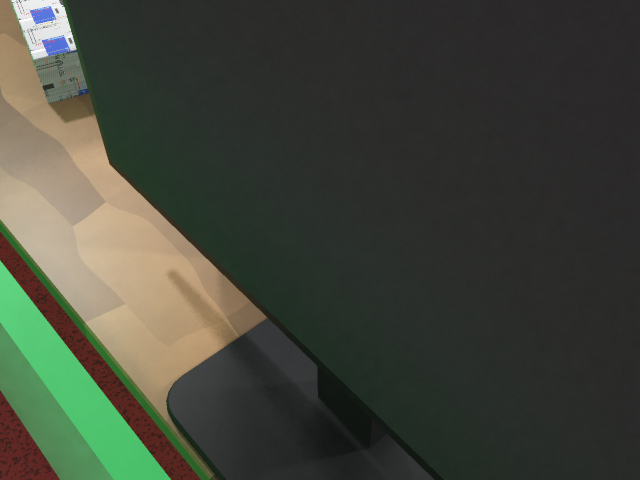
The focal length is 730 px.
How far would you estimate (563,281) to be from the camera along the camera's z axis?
256 mm

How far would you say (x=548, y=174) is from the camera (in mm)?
236

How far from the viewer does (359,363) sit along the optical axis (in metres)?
0.42

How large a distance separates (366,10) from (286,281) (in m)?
0.22

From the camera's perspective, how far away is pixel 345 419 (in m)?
0.51

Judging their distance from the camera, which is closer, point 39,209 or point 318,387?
point 318,387

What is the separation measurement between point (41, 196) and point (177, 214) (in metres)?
0.22

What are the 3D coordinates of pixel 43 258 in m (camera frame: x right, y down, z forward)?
(-0.245, 0.016, 0.643)

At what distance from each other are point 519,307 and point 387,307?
0.09m

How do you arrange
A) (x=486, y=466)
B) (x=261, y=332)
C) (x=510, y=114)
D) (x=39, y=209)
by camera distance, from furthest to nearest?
(x=39, y=209) > (x=261, y=332) > (x=486, y=466) > (x=510, y=114)

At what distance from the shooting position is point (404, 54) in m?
0.26

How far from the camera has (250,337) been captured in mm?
571

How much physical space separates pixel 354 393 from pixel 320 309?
64 mm

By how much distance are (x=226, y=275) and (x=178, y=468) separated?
86.1 centimetres

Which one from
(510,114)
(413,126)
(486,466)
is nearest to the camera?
(510,114)

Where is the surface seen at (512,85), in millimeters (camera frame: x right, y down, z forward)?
(61, -49, 229)

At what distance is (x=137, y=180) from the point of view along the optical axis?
0.58 metres

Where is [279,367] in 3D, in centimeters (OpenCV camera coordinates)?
(-3.1, 9.7, 55.2)

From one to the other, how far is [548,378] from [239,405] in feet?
0.95

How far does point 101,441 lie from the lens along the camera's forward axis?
0.35 metres

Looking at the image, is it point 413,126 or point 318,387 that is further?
point 318,387

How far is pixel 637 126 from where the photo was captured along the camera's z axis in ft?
0.66
